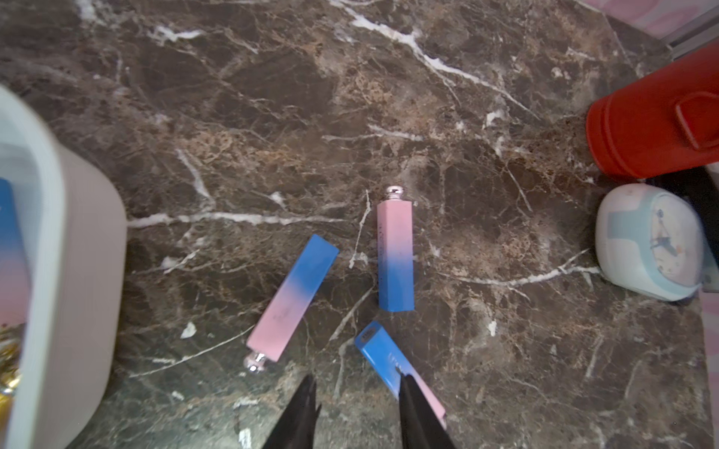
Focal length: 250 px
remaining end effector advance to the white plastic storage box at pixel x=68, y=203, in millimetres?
17
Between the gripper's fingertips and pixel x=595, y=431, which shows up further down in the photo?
pixel x=595, y=431
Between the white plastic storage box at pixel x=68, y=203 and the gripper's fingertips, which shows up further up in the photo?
the white plastic storage box at pixel x=68, y=203
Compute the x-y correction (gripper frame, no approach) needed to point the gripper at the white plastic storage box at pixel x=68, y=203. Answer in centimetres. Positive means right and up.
-9.9, 5.6
